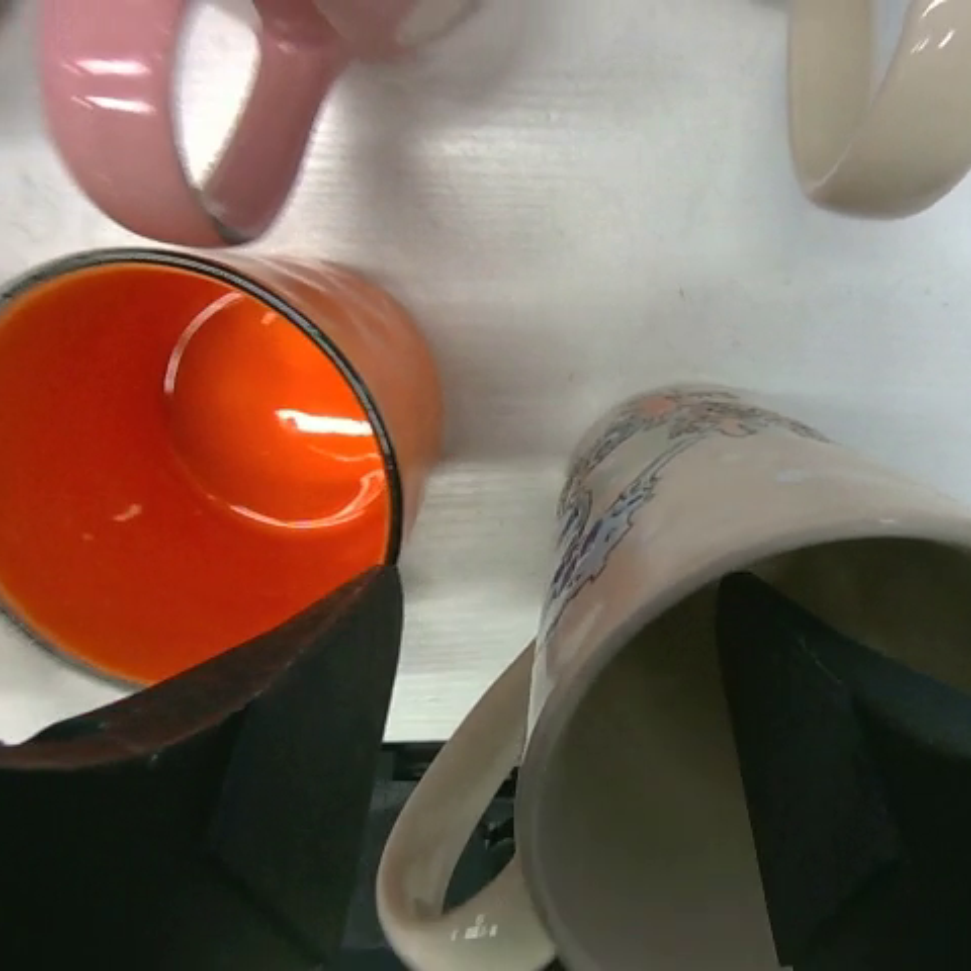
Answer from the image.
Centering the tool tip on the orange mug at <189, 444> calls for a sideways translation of 10.5 cm to the left.
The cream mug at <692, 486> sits 3.3 cm from the gripper's fingertips.
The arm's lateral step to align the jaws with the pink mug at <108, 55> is 5.8 cm to the left.
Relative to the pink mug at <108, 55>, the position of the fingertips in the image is lower.
